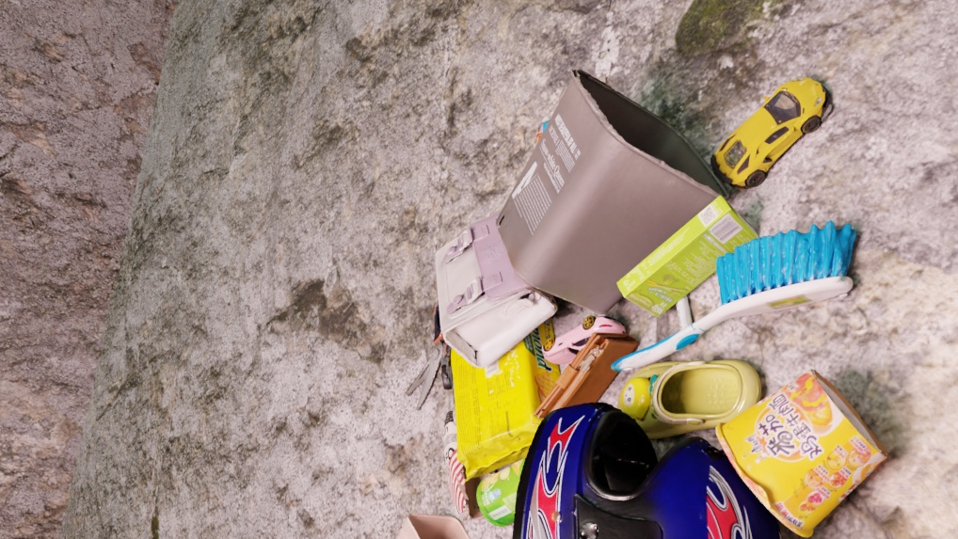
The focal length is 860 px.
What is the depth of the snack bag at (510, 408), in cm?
118.6
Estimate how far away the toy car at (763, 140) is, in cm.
100.7
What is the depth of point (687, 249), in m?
0.988
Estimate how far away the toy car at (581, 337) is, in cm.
112.2
